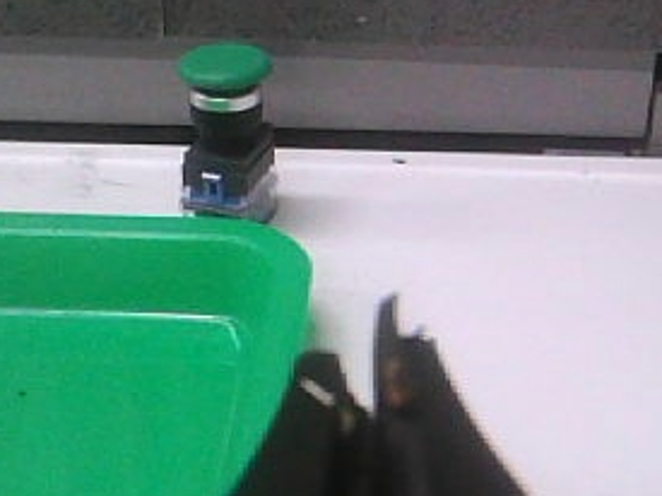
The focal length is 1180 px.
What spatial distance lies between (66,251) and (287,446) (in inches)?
14.03

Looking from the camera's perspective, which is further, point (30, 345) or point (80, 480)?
point (30, 345)

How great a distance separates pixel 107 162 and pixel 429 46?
15.8cm

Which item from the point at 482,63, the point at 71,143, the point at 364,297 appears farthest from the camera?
the point at 71,143

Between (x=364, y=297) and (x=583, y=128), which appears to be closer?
(x=364, y=297)

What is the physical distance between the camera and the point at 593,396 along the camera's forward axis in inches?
16.06

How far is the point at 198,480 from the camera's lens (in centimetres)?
37.0

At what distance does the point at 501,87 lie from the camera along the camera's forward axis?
21.50 inches

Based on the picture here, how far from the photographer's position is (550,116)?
0.554 meters

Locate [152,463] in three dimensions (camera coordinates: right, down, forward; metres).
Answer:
(-0.055, 0.066, 0.376)

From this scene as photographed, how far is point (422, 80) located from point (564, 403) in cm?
19.4

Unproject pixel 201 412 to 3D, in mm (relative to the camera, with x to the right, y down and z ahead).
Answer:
(-42, 53, 397)

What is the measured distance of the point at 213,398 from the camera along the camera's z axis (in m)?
0.403

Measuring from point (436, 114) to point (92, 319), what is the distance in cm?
20.1

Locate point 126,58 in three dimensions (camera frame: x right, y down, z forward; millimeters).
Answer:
(-95, -88, 546)

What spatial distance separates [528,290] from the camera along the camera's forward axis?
463 mm

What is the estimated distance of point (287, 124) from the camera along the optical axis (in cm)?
56.4

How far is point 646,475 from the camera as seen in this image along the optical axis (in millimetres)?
376

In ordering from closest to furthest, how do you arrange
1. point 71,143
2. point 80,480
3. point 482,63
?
point 80,480 → point 482,63 → point 71,143

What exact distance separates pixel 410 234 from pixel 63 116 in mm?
187

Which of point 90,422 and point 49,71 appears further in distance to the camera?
point 49,71

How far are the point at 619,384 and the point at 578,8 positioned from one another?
0.586 ft

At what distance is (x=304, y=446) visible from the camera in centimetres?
9.4
